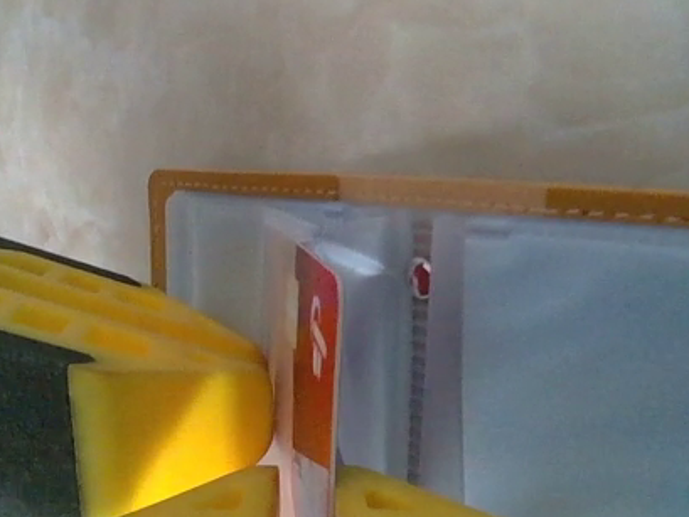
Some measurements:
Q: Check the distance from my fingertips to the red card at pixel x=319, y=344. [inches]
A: Estimated at 0.9 in.
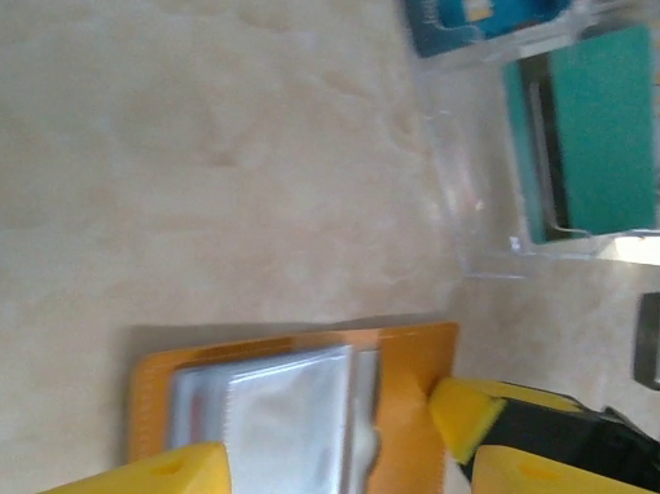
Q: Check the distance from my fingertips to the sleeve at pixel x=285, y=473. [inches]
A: Estimated at 3.6 in.
